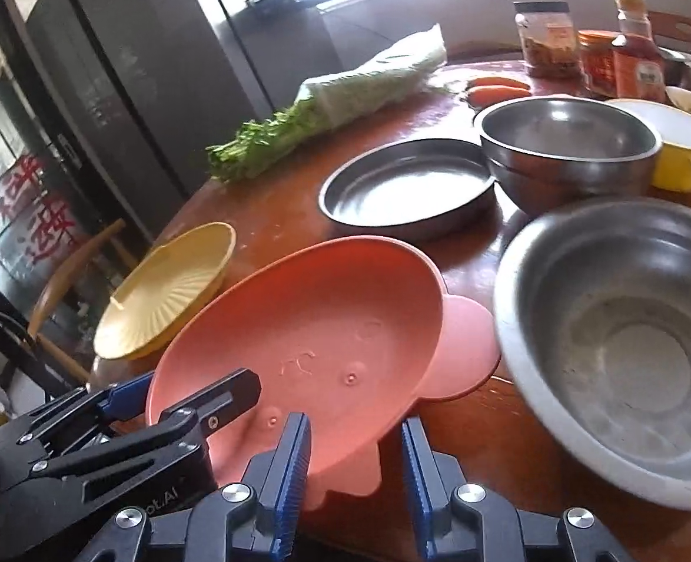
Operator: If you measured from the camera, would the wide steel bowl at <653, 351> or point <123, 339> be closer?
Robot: wide steel bowl at <653, 351>
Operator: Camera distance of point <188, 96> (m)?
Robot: 0.938
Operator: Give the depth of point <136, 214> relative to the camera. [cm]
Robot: 151.3
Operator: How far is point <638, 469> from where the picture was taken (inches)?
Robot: 2.5
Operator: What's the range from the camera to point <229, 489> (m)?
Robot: 0.074
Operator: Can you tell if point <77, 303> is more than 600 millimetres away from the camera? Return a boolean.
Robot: True
